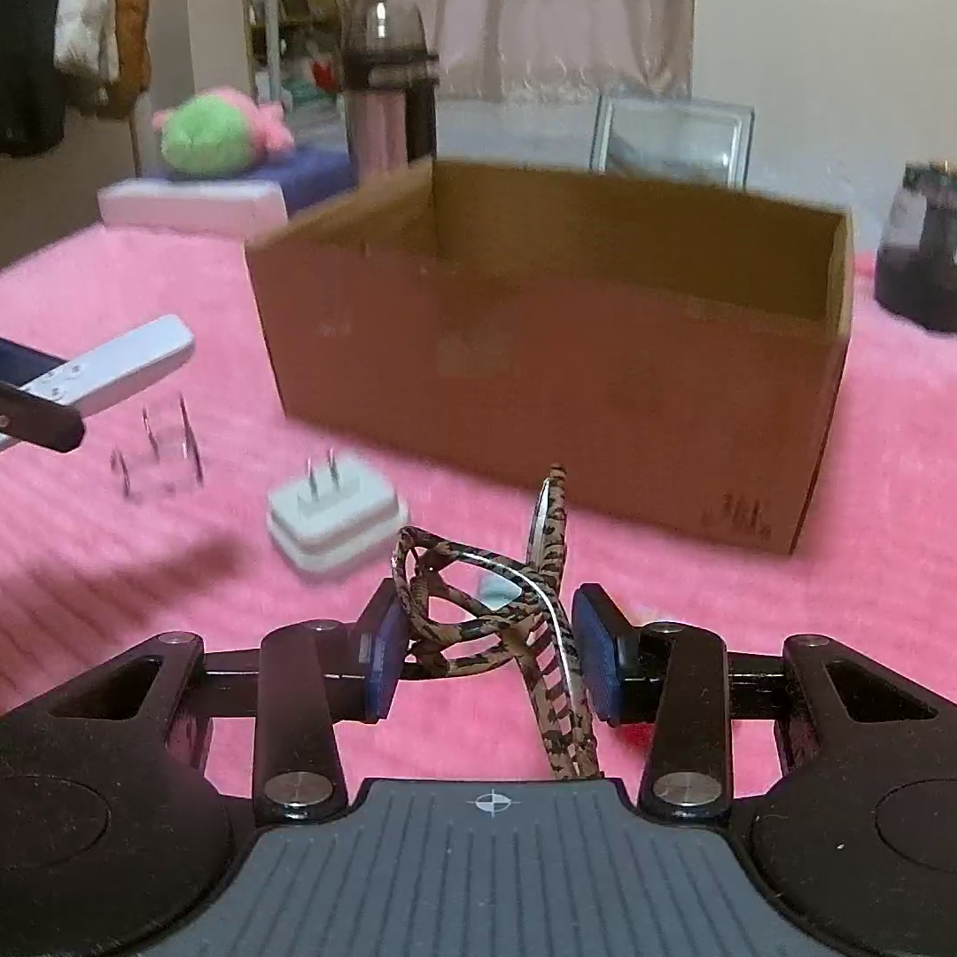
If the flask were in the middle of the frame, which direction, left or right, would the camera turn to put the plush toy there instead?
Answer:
Left.
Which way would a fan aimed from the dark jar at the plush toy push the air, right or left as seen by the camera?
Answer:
Left.
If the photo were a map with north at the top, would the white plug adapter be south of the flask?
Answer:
Yes.
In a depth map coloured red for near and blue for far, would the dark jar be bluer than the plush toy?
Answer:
No.
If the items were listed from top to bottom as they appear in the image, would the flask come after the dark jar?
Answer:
No.
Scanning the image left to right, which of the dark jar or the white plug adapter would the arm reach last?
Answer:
The dark jar.
